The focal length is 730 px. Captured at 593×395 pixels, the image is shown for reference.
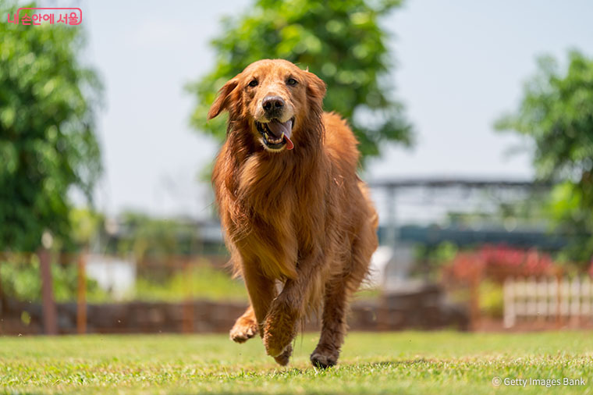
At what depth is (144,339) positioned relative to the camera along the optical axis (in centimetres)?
1434

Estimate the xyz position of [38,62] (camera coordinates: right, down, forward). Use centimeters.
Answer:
(-578, -302, 1631)

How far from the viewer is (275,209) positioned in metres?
5.43

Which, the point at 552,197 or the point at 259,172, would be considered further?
the point at 552,197

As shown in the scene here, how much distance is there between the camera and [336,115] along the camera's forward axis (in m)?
7.30

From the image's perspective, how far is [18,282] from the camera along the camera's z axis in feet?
51.6

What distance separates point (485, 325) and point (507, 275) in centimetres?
203

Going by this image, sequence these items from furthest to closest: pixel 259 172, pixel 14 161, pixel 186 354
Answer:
pixel 14 161 > pixel 186 354 > pixel 259 172

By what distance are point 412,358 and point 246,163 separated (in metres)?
2.55

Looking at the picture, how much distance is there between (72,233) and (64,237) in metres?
0.91

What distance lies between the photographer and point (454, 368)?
16.6ft

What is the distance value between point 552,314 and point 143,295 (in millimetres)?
10960

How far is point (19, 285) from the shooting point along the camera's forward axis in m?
15.8

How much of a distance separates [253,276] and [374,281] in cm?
167

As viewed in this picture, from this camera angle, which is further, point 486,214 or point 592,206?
point 486,214

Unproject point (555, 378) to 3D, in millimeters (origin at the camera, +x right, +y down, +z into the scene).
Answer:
(1537, 1075, 4309)

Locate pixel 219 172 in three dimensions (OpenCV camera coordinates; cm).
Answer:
(-61, -20, 580)

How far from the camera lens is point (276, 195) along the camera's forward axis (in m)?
5.41

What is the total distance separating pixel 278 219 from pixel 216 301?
12864 mm

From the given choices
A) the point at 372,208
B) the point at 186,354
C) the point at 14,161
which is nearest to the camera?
the point at 372,208

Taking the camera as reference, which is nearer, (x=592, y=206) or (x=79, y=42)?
(x=79, y=42)

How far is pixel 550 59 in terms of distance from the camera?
2138cm

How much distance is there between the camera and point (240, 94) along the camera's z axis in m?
5.62
